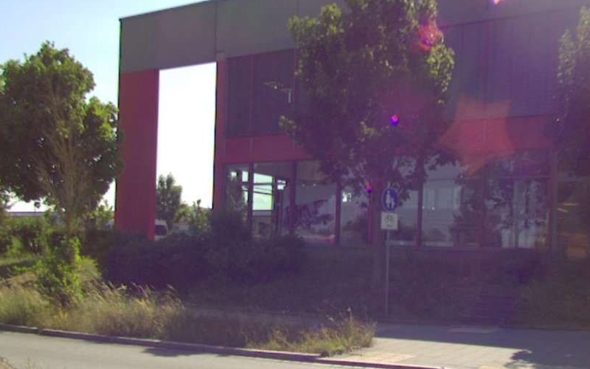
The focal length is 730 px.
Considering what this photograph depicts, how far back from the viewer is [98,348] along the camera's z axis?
1272 centimetres

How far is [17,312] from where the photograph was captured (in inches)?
626

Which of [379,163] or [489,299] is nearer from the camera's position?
[489,299]

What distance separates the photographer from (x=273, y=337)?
41.5 feet

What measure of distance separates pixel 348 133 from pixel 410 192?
8.82 feet

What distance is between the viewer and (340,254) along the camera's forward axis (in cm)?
2516

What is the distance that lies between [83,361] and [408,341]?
601 centimetres

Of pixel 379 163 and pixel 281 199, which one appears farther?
pixel 281 199

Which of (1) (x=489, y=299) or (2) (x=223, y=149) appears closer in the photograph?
(1) (x=489, y=299)

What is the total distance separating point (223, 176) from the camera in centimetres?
3230

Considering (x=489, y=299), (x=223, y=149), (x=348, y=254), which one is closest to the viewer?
(x=489, y=299)

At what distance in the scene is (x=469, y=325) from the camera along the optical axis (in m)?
16.4

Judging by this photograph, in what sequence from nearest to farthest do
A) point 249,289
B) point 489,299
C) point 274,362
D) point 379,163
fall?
point 274,362, point 489,299, point 379,163, point 249,289

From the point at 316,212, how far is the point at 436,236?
5002 mm

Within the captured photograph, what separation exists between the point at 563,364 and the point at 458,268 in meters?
11.5

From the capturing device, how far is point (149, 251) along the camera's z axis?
2257cm

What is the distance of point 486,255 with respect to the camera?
22831mm

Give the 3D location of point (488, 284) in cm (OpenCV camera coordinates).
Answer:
(554, 276, 2030)

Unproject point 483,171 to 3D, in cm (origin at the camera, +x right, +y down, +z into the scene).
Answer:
(825, -52, 3161)

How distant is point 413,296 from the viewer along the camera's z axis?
18.8 metres

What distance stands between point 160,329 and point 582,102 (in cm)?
1036

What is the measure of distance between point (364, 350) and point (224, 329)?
3.42m

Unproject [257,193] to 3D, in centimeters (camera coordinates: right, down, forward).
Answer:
(-191, 49, 3798)
